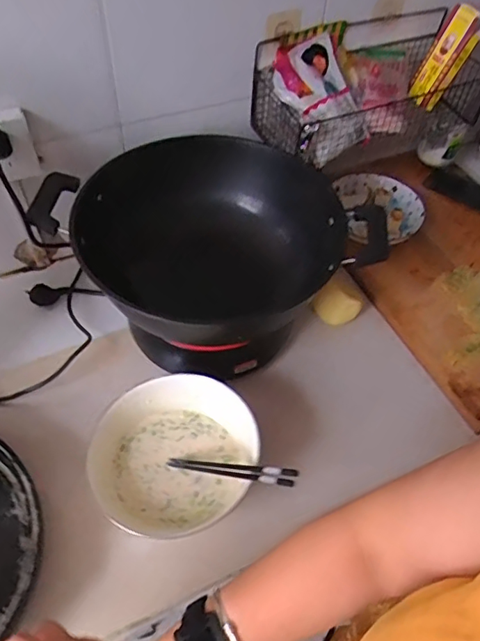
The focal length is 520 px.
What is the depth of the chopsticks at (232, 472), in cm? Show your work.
Edges: (166, 464), (296, 479)
Actual size ≈ 15.4 cm
Size in pixels = √((296 - 166)² + (479 - 464)²) = 131 px
Distance from the camera = focal length × actual size / size in pixels = 520 × 15.4 / 131 = 61.1 cm
